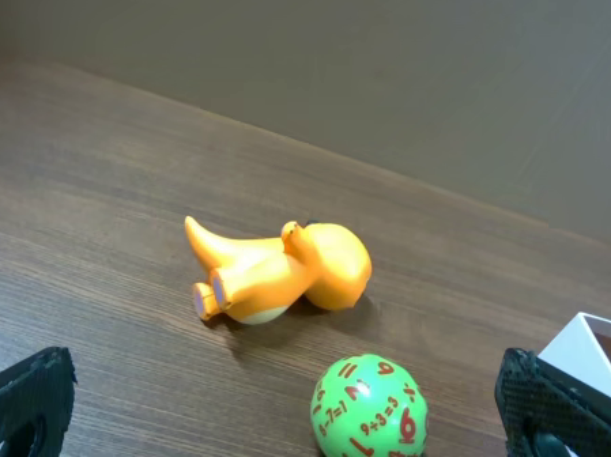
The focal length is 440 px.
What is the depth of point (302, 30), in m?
0.556
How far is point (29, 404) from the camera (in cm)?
7.9
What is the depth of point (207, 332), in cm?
31.1
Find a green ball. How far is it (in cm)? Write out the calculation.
Location: (366, 400)
Opposite edges: (310, 405), (426, 405)
Apparent span = 426 - 310 = 116 px
Real span ≈ 6.3 cm
Distance = focal length · real span / apparent span = 440 · 6.3 / 116 = 23.9 cm
